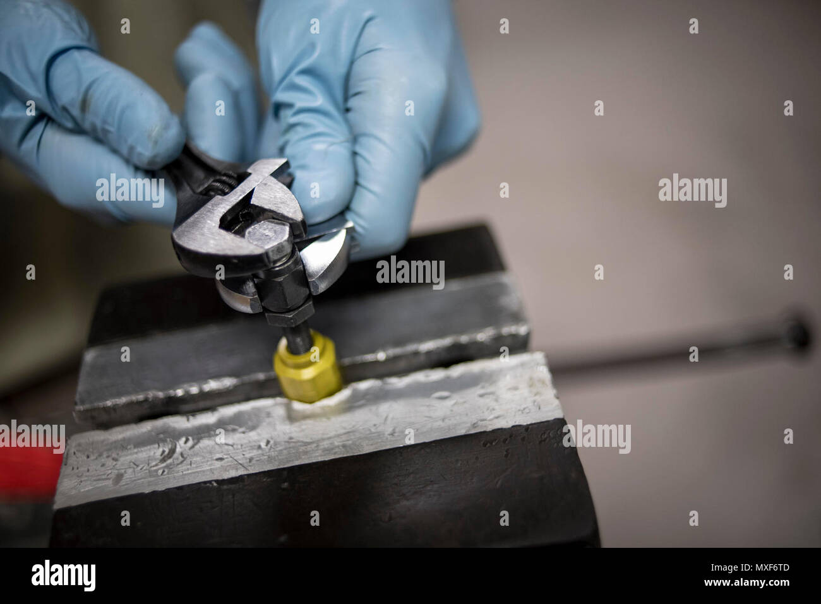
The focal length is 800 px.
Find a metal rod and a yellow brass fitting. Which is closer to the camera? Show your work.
Metal rod: at (707, 346), depth ≈ 36.5 cm
Yellow brass fitting: at (308, 370), depth ≈ 21.6 cm
Comparison: 21.6 < 36.5
Closer: yellow brass fitting
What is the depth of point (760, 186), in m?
0.490
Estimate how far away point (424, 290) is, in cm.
25.2
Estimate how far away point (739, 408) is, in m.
0.407
